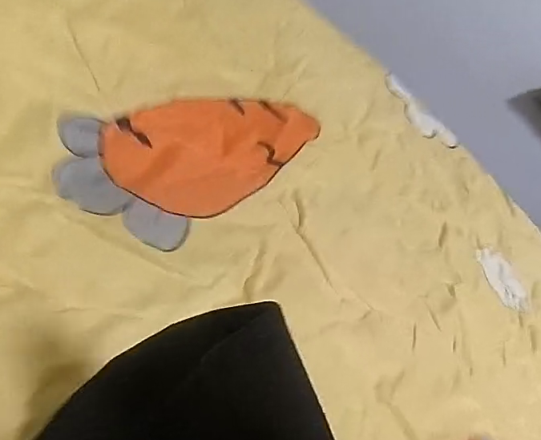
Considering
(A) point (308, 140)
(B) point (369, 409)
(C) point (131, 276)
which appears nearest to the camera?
(C) point (131, 276)

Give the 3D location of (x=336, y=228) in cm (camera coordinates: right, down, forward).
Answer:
(4.3, 0.6, 39.6)

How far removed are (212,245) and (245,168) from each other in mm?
74

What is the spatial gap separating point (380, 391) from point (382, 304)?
0.066 meters

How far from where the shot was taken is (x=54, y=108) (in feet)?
1.026

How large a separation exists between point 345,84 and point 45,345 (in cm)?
39.0

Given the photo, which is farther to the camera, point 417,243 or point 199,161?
point 417,243

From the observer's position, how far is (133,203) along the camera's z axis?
0.306m

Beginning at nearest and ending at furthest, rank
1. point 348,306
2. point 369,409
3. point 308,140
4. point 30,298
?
point 30,298 → point 369,409 → point 348,306 → point 308,140

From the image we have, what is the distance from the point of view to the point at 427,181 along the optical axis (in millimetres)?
523

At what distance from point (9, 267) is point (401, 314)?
0.813ft

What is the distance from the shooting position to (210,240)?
323mm

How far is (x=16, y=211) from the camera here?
260 mm

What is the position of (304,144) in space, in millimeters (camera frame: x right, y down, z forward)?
(24, -55, 435)

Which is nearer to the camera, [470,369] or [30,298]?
[30,298]

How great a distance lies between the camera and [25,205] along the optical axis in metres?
0.266

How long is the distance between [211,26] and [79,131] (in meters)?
0.191

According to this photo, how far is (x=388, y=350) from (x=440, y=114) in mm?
1048

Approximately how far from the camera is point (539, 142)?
123.1cm

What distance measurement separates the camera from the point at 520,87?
1202mm

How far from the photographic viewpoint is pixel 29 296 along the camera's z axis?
0.240 m

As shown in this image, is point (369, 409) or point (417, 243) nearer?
point (369, 409)

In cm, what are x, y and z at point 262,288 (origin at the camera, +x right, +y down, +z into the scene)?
(-0.4, 3.7, 32.2)
